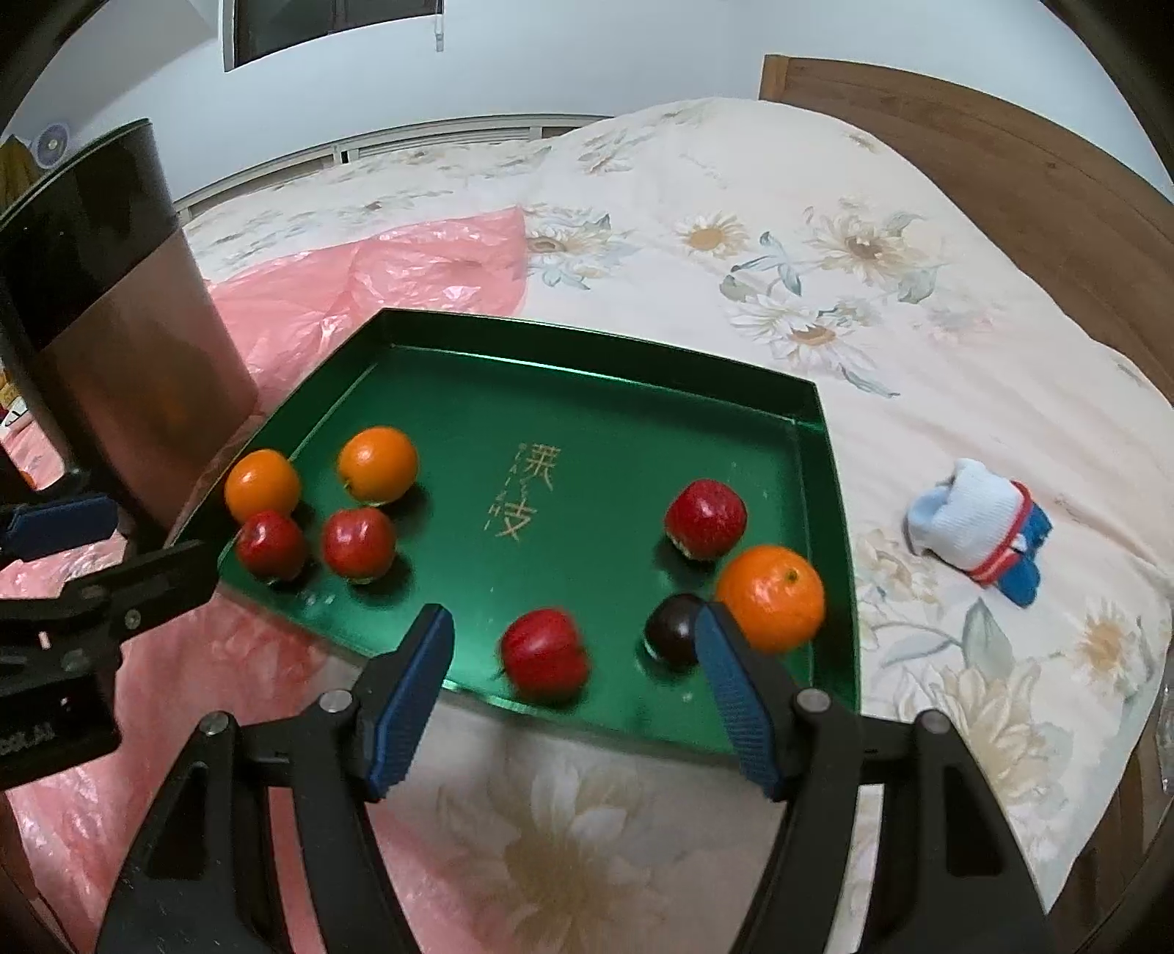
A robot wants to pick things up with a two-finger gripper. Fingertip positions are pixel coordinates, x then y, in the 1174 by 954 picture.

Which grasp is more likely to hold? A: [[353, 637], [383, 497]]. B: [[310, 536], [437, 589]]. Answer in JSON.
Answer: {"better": "A", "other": "blocked"}

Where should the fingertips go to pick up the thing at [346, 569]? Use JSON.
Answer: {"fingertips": [[319, 594], [419, 528]]}

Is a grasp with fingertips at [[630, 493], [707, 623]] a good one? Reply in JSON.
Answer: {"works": false, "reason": "slips"}

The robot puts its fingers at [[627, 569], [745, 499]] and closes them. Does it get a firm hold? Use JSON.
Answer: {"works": true}

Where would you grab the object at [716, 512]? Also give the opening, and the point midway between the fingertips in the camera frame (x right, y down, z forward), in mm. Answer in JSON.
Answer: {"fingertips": [[643, 511], [751, 564]], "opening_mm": 56, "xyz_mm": [55, 21, 197]}

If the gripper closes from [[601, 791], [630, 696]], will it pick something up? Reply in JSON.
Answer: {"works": true}

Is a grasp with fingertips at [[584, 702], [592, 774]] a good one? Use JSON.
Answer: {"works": true}

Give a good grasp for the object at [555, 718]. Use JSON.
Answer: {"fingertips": [[579, 771], [596, 704]]}

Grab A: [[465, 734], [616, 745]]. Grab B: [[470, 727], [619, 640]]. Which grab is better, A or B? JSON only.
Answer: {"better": "B", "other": "misses"}

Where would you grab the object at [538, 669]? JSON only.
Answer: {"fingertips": [[473, 669], [613, 675]]}

